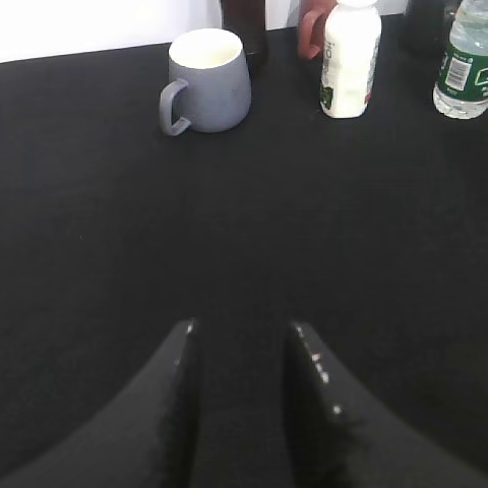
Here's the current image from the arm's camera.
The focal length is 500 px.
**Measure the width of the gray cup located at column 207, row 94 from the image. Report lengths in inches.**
3 inches

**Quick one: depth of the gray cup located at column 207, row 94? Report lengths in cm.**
50 centimeters

